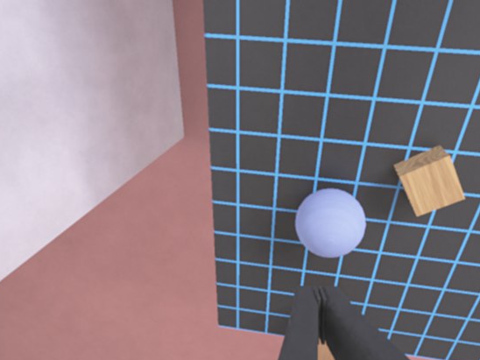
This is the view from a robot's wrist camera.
<question>How far to the side of the end effector does the spot at (389, 208) lie?
[A] 8.2 cm to the right [B] 8.2 cm to the left</question>
<answer>A</answer>
<question>For the next grasp on the ball at pixel (330, 222), shift left or shift right?
[A] right [B] left</question>
<answer>A</answer>
<question>how much do we translate the arm in the plane normal to the approach direction to target the block at pixel (430, 180)
[A] 9.7 cm to the left, then 5.8 cm up [B] 9.7 cm to the left, then 5.8 cm down [C] 9.7 cm to the right, then 5.8 cm up [D] 9.7 cm to the right, then 5.8 cm down</question>
<answer>C</answer>
<question>Where's the spot at (323, 146) relative to the claw, left or right?
[A] left [B] right</question>
<answer>B</answer>
<question>What's the sideways correction so the jaws line up with the spot at (465, 274)?
[A] 16.3 cm to the left [B] 16.3 cm to the right</question>
<answer>B</answer>
